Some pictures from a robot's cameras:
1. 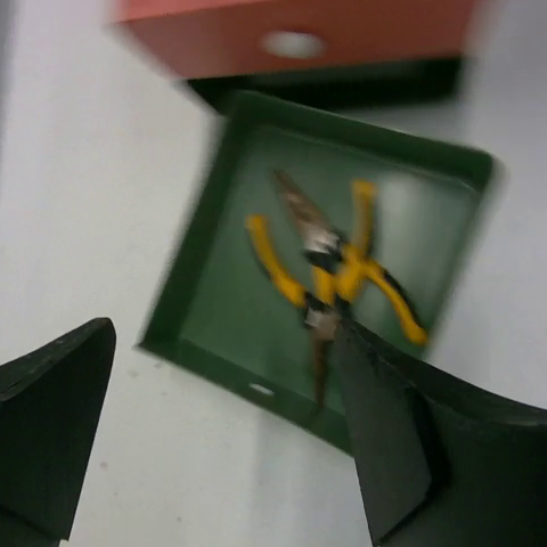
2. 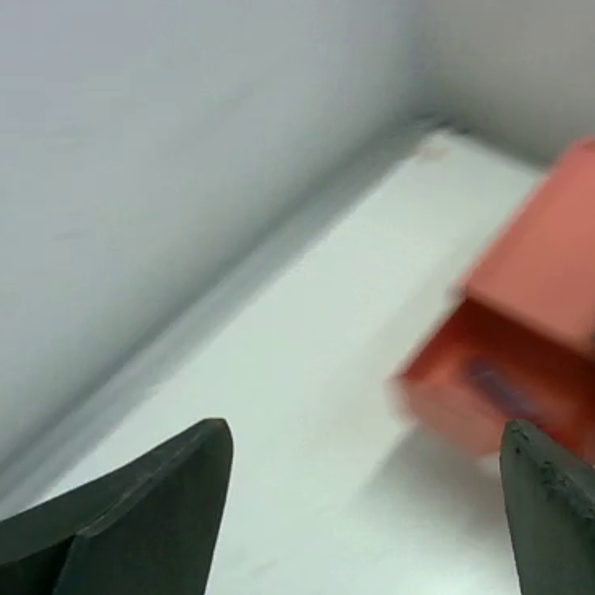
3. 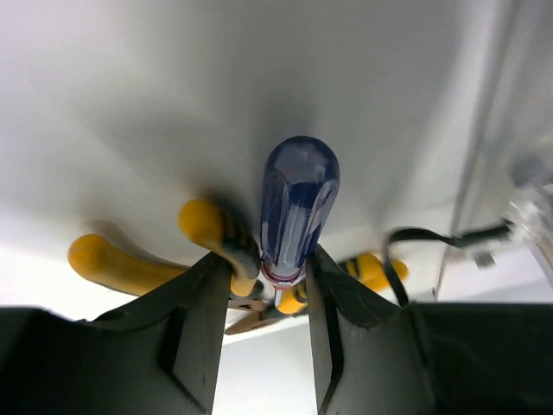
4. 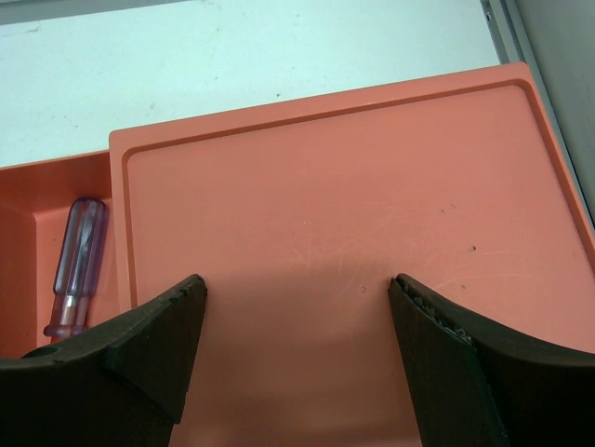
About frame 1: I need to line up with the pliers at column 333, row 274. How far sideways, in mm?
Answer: Right: 75 millimeters
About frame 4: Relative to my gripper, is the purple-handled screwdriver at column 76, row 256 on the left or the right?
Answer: Left
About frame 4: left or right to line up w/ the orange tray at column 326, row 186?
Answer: Right
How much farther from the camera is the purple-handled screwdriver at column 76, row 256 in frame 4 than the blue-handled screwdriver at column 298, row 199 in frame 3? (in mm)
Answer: 108 millimeters
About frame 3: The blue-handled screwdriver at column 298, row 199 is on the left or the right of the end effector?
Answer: Right
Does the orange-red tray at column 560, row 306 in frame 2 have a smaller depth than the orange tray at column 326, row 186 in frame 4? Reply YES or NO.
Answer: NO
